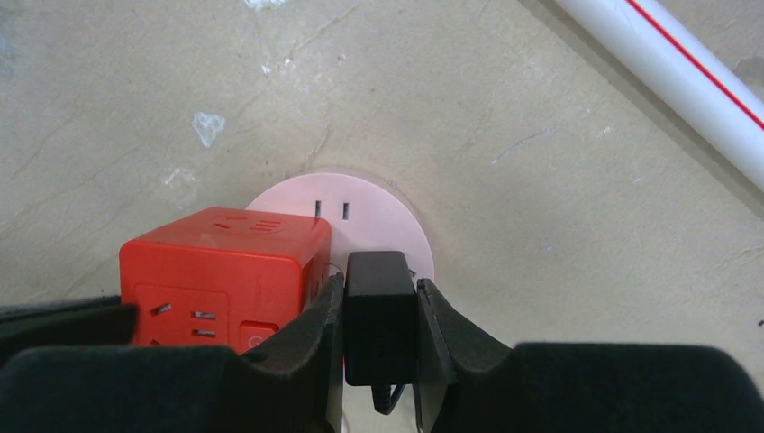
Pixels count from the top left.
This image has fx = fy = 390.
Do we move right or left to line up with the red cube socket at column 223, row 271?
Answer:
left
